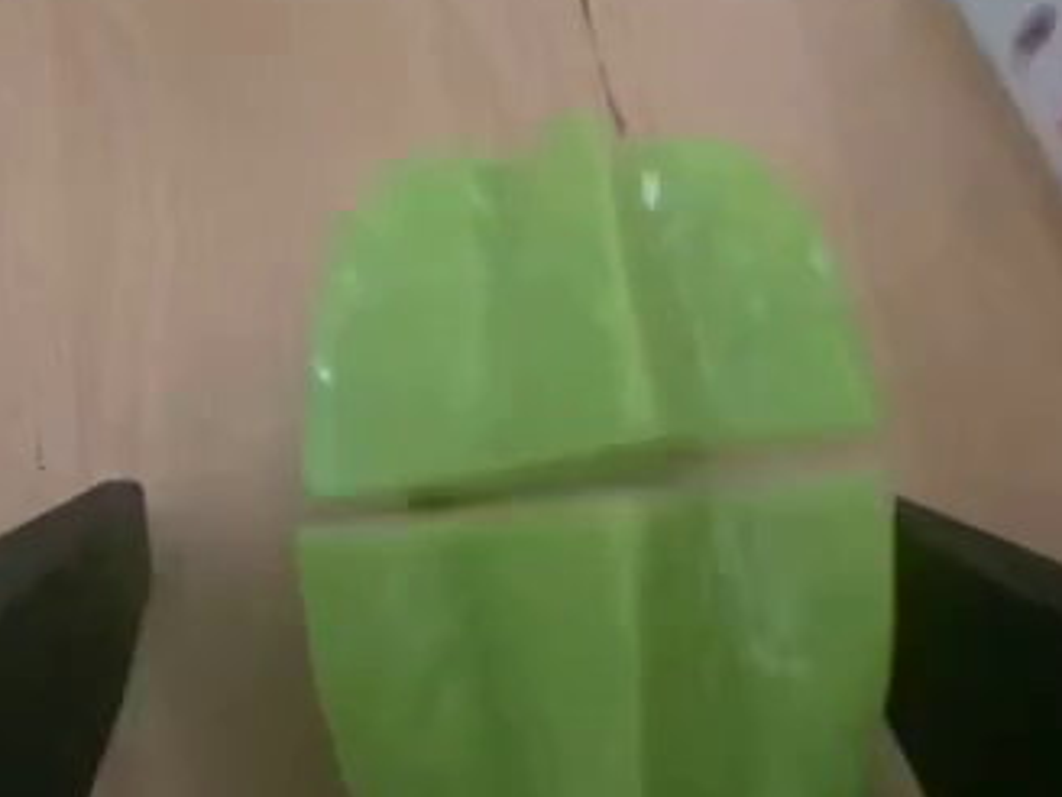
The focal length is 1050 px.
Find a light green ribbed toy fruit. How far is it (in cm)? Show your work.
Pixel: (607, 652)
Opposite edges: (299, 542), (888, 542)
Apparent span = 888 - 299 = 589 px
True span ≈ 4.6 cm
Depth = focal length · true span / apparent span = 1050 · 4.6 / 589 = 8.2 cm
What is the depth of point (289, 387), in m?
0.119
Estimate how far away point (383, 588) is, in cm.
8.2
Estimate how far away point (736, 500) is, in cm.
7.9
